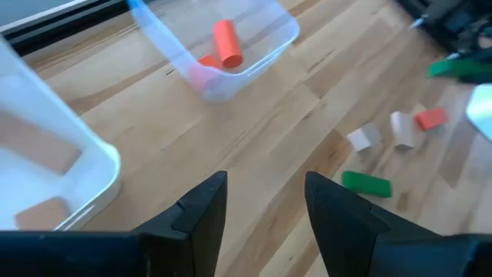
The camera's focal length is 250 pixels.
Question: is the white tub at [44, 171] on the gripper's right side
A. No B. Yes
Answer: A

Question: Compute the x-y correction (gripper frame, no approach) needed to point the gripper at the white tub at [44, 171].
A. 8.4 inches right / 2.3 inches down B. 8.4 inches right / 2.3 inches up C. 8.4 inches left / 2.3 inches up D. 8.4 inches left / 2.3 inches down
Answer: D

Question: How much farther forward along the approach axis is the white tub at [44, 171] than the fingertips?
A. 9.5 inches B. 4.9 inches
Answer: B

